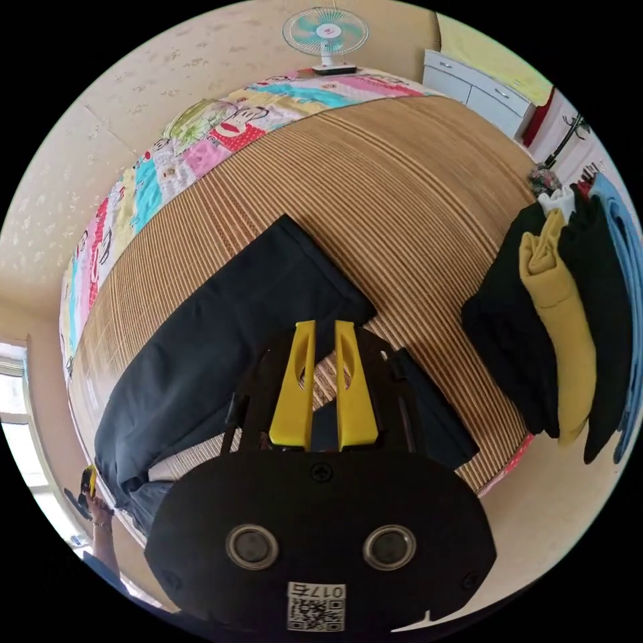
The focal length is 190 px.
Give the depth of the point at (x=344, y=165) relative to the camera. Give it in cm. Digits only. 28.3
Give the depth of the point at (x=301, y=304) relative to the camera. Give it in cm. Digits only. 24.7
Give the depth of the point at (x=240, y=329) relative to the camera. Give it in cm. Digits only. 25.0
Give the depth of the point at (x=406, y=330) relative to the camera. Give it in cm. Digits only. 23.5
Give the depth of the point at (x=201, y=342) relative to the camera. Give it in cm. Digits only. 25.5
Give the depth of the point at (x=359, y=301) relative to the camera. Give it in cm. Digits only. 24.0
